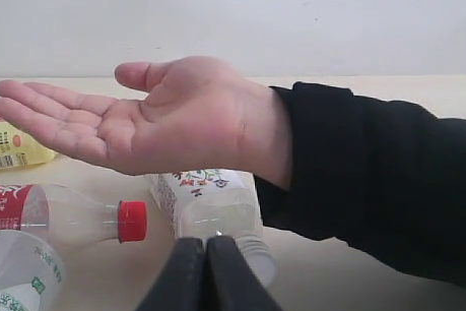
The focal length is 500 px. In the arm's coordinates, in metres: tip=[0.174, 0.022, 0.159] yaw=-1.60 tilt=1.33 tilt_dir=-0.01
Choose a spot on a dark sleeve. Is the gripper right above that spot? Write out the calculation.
Dark sleeve: at (421, 190)
Going straight down, the gripper lands: below the picture
Offset right in the picture ≈ 0.106 m
Offset up in the picture ≈ 0.108 m
Picture right, in the arm's axes = (cos(yaw), sin(yaw)) = (cos(-1.60), sin(-1.60)) = (-0.029, -1.000)
Picture up, in the arm's axes = (-sin(yaw), cos(yaw)) = (1.000, -0.029)
Move = offset right × picture right + offset up × picture up = 0.106 × (-0.029, -1.000) + 0.108 × (1.000, -0.029) = (0.105, -0.109) m
Goal = tip + move = (0.174, 0.022) + (0.105, -0.109) = (0.279, -0.087) m
Distance to move = √(0.105² + (-0.109)²) = 0.151 m
Lined up (within 0.02 m)? 0.151 ≥ 0.02, so no
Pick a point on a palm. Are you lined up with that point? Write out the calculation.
Palm: at (183, 128)
Going straight down, the gripper lands: below the picture
Offset right in the picture ≈ -0.010 m
Offset up in the picture ≈ 0.130 m
Picture right, in the arm's axes = (cos(yaw), sin(yaw)) = (cos(-1.60), sin(-1.60)) = (-0.029, -1.000)
Picture up, in the arm's axes = (-sin(yaw), cos(yaw)) = (1.000, -0.029)
Move = offset right × picture right + offset up × picture up = -0.010 × (-0.029, -1.000) + 0.130 × (1.000, -0.029) = (0.130, 0.006) m
Goal = tip + move = (0.174, 0.022) + (0.130, 0.006) = (0.304, 0.028) m
Distance to move = √(0.130² + 0.006²) = 0.130 m
Lined up (within 0.02 m)? 0.130 ≥ 0.02, so no
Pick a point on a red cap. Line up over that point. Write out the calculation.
Red cap: at (131, 218)
Going straight down, the gripper lands: below the picture
Offset right in the picture ≈ -0.053 m
Offset up in the picture ≈ 0.185 m
Picture right, in the arm's axes = (cos(yaw), sin(yaw)) = (cos(-1.60), sin(-1.60)) = (-0.029, -1.000)
Picture up, in the arm's axes = (-sin(yaw), cos(yaw)) = (1.000, -0.029)
Move = offset right × picture right + offset up × picture up = -0.053 × (-0.029, -1.000) + 0.185 × (1.000, -0.029) = (0.187, 0.048) m
Goal = tip + move = (0.174, 0.022) + (0.187, 0.048) = (0.361, 0.070) m
Distance to move = √(0.187² + 0.048²) = 0.193 m
Lined up before moving (within 0.02 m)? 0.193 ≥ 0.02, so no
